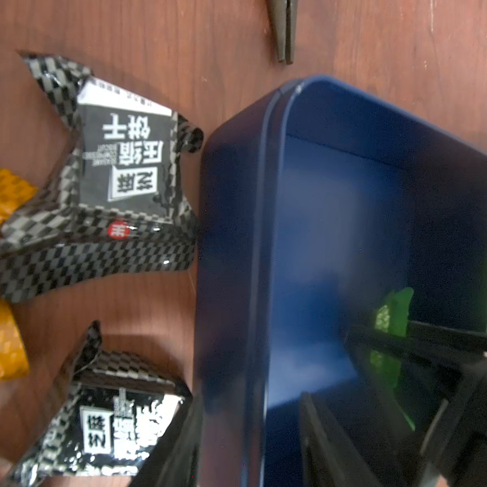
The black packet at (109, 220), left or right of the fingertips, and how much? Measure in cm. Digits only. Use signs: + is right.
-4.9
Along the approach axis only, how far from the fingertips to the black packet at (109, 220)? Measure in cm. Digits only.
2.3
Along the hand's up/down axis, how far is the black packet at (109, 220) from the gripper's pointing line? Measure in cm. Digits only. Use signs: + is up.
5.5
